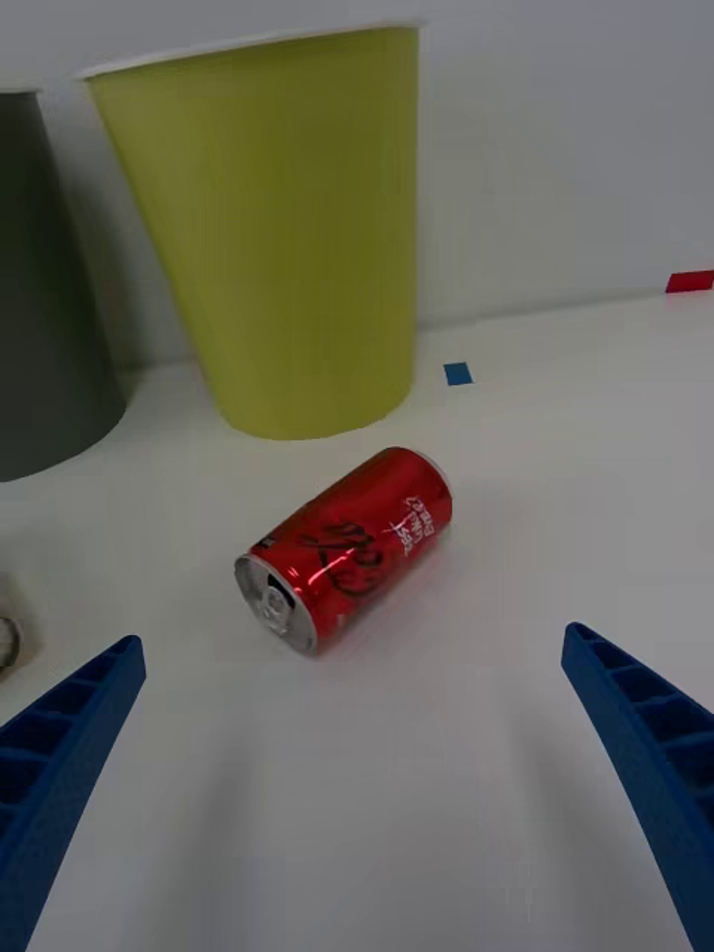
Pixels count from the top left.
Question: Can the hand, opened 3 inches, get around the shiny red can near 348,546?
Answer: yes

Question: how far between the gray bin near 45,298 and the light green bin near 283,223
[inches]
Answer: 7.1

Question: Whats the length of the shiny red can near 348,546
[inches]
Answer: 4.4

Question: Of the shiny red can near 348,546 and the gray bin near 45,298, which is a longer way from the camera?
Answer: gray bin

